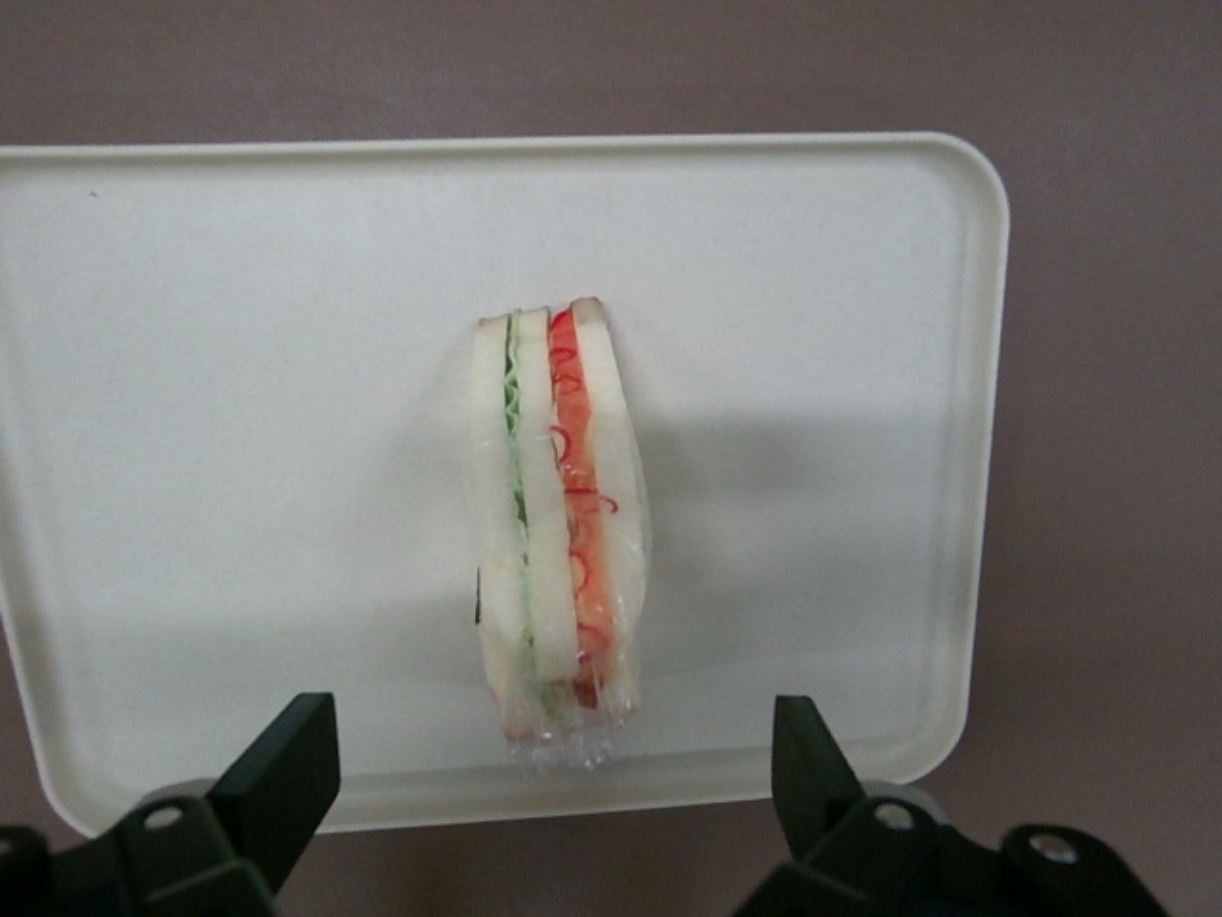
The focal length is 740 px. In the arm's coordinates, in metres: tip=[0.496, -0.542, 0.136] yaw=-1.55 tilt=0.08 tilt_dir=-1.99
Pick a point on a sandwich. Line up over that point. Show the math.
Sandwich: pixel (554, 518)
Going straight down, the gripper lands at: (559, 636)
Offset right in the image ≈ 0.000 m
Offset up in the image ≈ 0.026 m
Image right, in the arm's axes = (cos(yaw), sin(yaw)) = (cos(-1.55), sin(-1.55)) = (0.021, -1.000)
Image up, in the arm's axes = (-sin(yaw), cos(yaw)) = (1.000, 0.021)
Move = offset right * image right + offset up * image up = 0.000 * (0.021, -1.000) + 0.026 * (1.000, 0.021) = (0.026, 0.001) m
Target = tip + move = (0.496, -0.542) + (0.026, 0.001) = (0.522, -0.541) m
Distance to move = sqrt(0.026^2 + 0.001^2) = 0.026 m
Already lined up (within 0.02 m)? 0.026 >= 0.02, so no
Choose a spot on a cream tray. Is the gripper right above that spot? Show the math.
Cream tray: pixel (230, 383)
Going straight down, the gripper lands at: (559, 636)
Offset right in the image ≈ -0.119 m
Offset up in the image ≈ 0.063 m
Image right, in the arm's axes = (cos(yaw), sin(yaw)) = (cos(-1.55), sin(-1.55)) = (0.021, -1.000)
Image up, in the arm's axes = (-sin(yaw), cos(yaw)) = (1.000, 0.021)
Move = offset right * image right + offset up * image up = -0.119 * (0.021, -1.000) + 0.063 * (1.000, 0.021) = (0.061, 0.120) m
Target = tip + move = (0.496, -0.542) + (0.061, 0.120) = (0.557, -0.422) m
Distance to move = sqrt(0.061^2 + 0.120^2) = 0.135 m
Lined up (within 0.02 m)? 0.135 >= 0.02, so no
